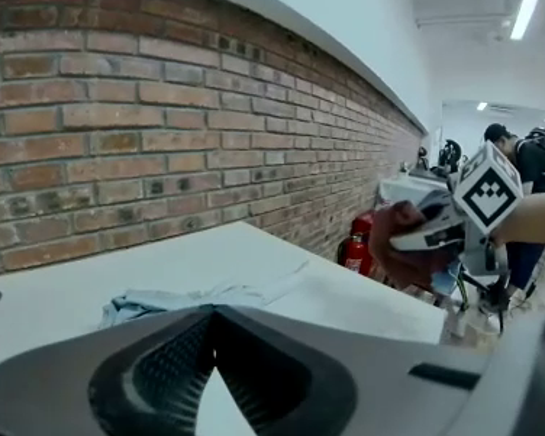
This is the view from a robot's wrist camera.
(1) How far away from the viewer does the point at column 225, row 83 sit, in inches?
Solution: about 20.3 in
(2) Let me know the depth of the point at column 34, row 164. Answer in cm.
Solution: about 24.3 cm
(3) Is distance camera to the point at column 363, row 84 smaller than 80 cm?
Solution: no
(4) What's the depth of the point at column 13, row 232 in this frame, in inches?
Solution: about 9.4 in
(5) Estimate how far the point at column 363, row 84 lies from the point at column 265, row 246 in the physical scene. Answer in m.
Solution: about 1.181 m
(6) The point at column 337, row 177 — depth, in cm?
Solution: about 116.8 cm
